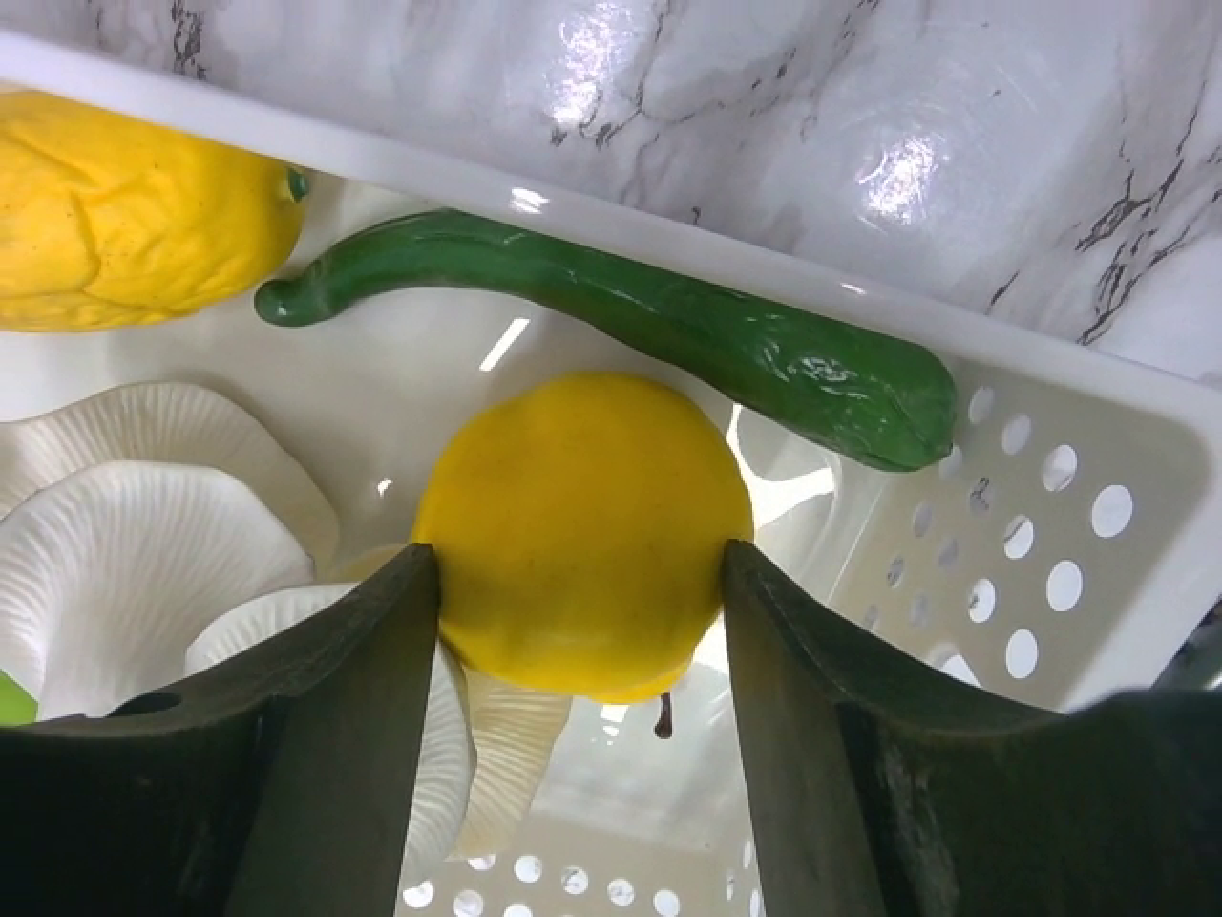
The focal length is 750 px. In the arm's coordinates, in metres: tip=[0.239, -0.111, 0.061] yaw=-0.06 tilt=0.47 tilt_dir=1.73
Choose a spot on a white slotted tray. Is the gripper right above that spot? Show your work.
White slotted tray: pixel (957, 558)
Going straight down, the gripper lands at: (585, 561)
Error right in the image ≈ 0.075 m
Error up in the image ≈ -0.003 m
Image right, in the arm's axes = (cos(yaw), sin(yaw)) = (cos(-0.06), sin(-0.06)) = (0.998, -0.060)
Image up, in the arm's axes = (-sin(yaw), cos(yaw)) = (0.060, 0.998)
Move = error right * image right + error up * image up = 0.075 * (0.998, -0.060) + (-0.003) * (0.060, 0.998) = (0.075, -0.007) m
New position = tip + move = (0.239, -0.111) + (0.075, -0.007) = (0.314, -0.118) m
Distance to move = sqrt(0.075^2 + (-0.007)^2) = 0.075 m
Lined up (within 0.02 m)? 0.075 >= 0.02, so no
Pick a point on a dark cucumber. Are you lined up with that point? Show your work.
Dark cucumber: pixel (867, 396)
Going straight down, the gripper lands at: (585, 561)
Error right in the image ≈ 0.055 m
Error up in the image ≈ 0.028 m
Image right, in the arm's axes = (cos(yaw), sin(yaw)) = (cos(-0.06), sin(-0.06)) = (0.998, -0.060)
Image up, in the arm's axes = (-sin(yaw), cos(yaw)) = (0.060, 0.998)
Move = error right * image right + error up * image up = 0.055 * (0.998, -0.060) + 0.028 * (0.060, 0.998) = (0.057, 0.025) m
New position = tip + move = (0.239, -0.111) + (0.057, 0.025) = (0.296, -0.086) m
Distance to move = sqrt(0.057^2 + 0.025^2) = 0.062 m
Lined up (within 0.02 m)? 0.062 >= 0.02, so no
